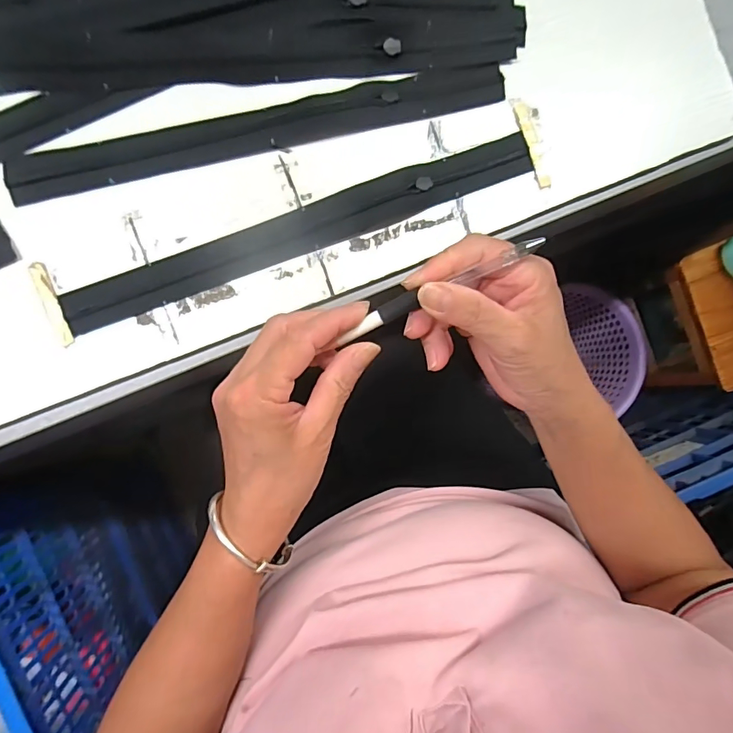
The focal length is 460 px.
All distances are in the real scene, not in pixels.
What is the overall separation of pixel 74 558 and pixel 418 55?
0.728 m

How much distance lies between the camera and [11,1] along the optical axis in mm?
315

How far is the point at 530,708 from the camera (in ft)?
0.675

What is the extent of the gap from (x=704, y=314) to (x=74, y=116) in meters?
0.818

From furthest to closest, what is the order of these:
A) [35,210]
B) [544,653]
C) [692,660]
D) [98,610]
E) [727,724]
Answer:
[98,610] > [35,210] > [544,653] > [692,660] > [727,724]

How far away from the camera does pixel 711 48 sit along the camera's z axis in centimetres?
36.9

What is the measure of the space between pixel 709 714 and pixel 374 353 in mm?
219

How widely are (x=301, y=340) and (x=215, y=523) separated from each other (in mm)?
119

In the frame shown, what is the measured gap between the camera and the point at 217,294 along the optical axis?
1.094 ft

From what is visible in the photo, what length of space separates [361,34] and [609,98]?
10.07 inches

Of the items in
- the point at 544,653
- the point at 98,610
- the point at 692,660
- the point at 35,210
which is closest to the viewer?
the point at 692,660

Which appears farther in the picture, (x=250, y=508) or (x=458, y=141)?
(x=458, y=141)

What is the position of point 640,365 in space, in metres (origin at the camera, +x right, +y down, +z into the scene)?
(0.511, -0.001, 0.846)

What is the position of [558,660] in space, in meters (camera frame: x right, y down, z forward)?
(0.094, 0.144, 0.218)

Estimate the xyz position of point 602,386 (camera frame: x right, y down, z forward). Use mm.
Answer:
(452, 39, 868)

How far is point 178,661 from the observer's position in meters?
0.281

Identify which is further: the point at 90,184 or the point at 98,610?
the point at 98,610

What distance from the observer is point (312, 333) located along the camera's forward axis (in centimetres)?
25.0

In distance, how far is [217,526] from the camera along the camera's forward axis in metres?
0.264

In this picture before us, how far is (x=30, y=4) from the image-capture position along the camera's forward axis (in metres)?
0.315

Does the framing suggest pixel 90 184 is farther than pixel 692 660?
Yes

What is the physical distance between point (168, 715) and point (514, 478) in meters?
0.299

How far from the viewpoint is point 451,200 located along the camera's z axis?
34.8cm
